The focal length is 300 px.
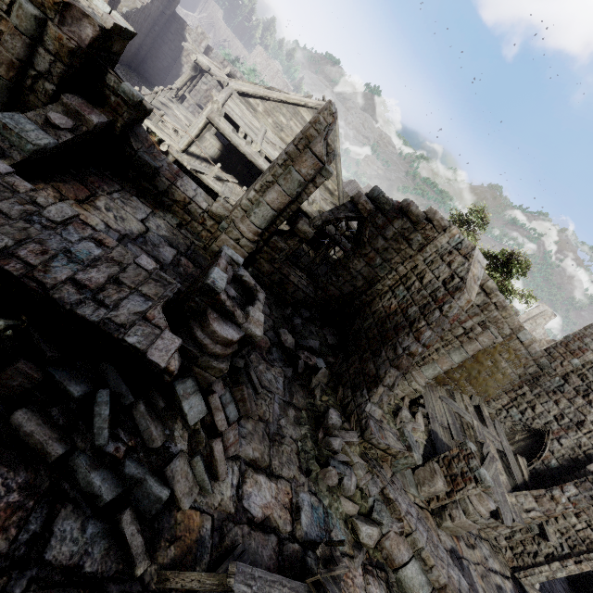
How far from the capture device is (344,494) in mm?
6699

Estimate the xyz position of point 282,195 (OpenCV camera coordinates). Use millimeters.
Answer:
(-408, -2879, 8414)

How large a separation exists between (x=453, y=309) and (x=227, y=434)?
22.1ft

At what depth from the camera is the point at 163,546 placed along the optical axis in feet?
12.5

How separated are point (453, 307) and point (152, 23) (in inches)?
1215

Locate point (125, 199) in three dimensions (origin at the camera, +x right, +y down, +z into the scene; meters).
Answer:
(-4.53, -2.57, 7.86)

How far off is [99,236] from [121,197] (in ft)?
13.6

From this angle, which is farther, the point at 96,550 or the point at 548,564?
the point at 548,564

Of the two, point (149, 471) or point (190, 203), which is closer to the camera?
point (149, 471)

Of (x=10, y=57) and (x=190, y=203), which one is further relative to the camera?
(x=190, y=203)

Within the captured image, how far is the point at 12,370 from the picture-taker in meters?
3.47

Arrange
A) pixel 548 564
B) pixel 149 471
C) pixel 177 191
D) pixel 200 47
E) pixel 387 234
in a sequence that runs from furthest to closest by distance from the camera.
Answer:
1. pixel 200 47
2. pixel 548 564
3. pixel 387 234
4. pixel 177 191
5. pixel 149 471

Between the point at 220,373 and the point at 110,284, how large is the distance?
6.93 feet

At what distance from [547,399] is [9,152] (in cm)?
2015

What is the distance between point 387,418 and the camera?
11398mm

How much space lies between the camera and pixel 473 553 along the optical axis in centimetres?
984

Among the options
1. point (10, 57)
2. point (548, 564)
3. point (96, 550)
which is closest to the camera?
point (96, 550)

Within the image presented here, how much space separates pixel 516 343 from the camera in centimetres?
1290

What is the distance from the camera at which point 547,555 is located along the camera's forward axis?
10.9 m

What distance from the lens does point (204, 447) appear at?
4.83m

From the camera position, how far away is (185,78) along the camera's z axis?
56.1 feet

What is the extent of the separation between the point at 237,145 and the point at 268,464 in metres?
12.8

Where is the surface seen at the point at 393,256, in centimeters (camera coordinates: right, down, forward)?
(336, -140, 1030)
